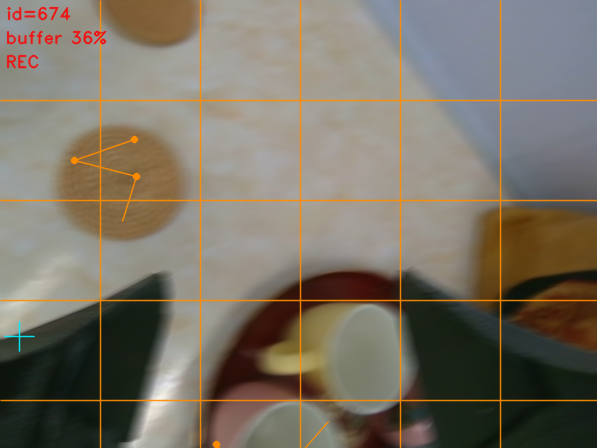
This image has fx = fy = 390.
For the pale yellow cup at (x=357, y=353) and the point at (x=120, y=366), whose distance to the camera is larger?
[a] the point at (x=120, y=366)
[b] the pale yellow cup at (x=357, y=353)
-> b
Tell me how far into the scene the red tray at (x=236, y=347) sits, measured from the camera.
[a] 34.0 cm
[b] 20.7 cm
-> a
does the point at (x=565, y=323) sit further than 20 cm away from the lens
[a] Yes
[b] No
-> a
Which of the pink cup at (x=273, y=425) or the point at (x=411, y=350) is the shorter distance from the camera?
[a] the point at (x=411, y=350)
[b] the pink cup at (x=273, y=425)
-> a
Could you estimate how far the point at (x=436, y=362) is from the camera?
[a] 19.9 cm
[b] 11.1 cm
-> b
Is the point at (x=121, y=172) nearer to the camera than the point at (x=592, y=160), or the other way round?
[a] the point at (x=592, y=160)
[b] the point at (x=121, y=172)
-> b
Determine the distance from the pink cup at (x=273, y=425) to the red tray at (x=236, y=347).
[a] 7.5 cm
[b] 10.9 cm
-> a
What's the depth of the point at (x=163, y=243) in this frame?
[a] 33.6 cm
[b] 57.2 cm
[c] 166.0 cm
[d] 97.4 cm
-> a
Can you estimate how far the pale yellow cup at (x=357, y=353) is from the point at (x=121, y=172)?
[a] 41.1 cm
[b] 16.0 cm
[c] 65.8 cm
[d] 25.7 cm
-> d
